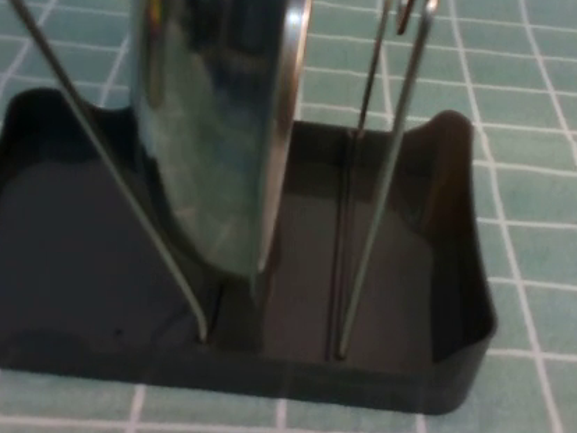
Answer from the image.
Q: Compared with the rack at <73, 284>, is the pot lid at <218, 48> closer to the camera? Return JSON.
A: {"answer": true}
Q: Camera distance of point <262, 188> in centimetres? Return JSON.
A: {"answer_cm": 23.2}
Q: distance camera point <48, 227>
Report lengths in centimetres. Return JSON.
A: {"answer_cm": 40.8}
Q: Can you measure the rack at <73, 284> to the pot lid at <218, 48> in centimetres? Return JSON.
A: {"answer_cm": 20.6}
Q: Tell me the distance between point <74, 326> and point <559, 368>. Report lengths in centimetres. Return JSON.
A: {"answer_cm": 20.8}
